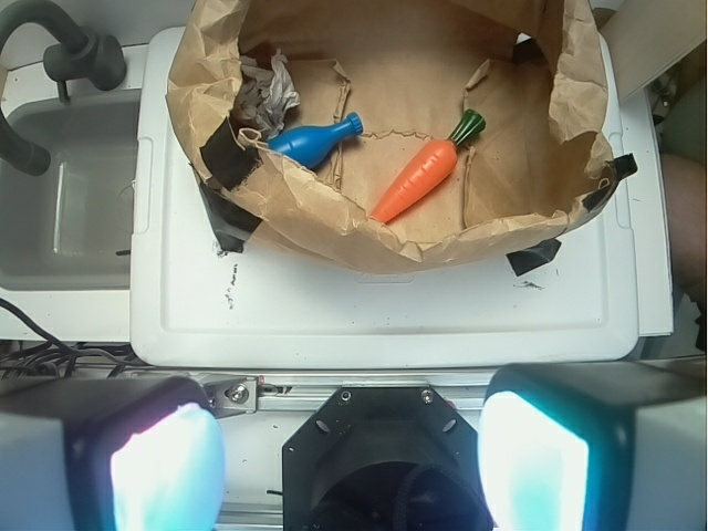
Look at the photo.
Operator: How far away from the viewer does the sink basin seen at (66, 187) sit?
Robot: About 32 cm from the camera.
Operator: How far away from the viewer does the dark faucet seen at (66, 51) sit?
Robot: About 29 cm from the camera.
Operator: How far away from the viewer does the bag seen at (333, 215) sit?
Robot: About 17 cm from the camera.
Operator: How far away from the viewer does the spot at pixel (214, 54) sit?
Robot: About 20 cm from the camera.
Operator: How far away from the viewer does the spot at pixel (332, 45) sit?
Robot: About 30 cm from the camera.
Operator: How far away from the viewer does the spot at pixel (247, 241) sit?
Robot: About 28 cm from the camera.
